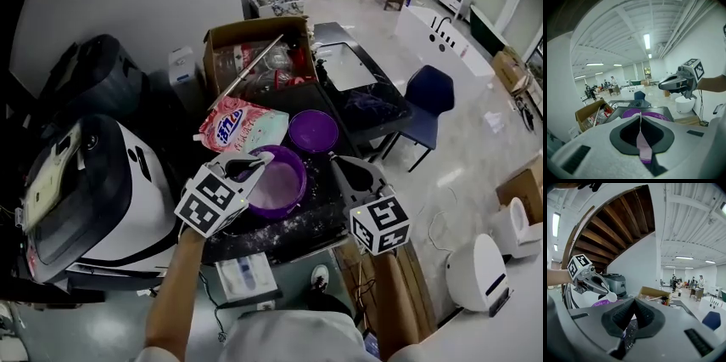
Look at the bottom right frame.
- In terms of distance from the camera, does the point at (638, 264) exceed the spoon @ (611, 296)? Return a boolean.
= true
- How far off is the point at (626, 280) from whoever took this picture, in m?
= 1.590
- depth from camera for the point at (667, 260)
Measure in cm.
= 383.1
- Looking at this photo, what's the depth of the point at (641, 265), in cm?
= 147.1
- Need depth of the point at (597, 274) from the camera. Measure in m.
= 0.214
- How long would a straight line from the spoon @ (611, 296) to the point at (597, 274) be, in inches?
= 4.8
